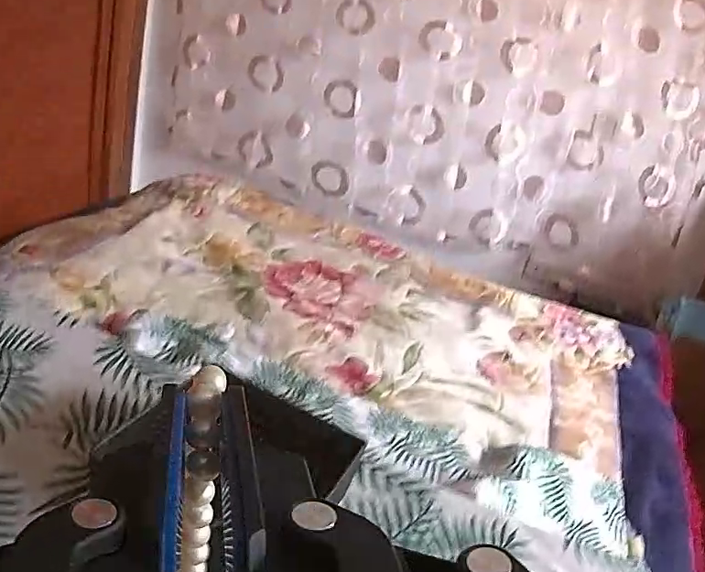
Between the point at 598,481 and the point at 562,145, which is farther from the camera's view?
the point at 562,145

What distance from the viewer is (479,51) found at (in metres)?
1.884

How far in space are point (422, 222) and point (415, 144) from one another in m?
0.305

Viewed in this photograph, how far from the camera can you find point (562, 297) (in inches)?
83.54

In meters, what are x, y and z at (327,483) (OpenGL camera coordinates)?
(-0.012, -0.129, -0.355)

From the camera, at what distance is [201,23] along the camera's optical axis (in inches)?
81.50

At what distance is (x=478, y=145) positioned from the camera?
2.021 meters

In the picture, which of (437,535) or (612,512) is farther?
(612,512)

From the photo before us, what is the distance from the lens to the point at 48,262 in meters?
0.961

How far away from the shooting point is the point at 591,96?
1.832 m

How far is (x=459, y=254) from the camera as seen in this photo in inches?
86.54

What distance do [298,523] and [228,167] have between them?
7.675 feet

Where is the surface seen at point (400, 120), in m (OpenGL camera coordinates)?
(0.198, 0.610, -2.057)

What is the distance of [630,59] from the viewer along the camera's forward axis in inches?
68.25

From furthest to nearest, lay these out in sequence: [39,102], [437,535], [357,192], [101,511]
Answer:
[357,192], [39,102], [437,535], [101,511]

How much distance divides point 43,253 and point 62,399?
2.346ft

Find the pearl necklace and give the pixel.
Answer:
(192, 564)

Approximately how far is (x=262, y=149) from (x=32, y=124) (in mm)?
1219
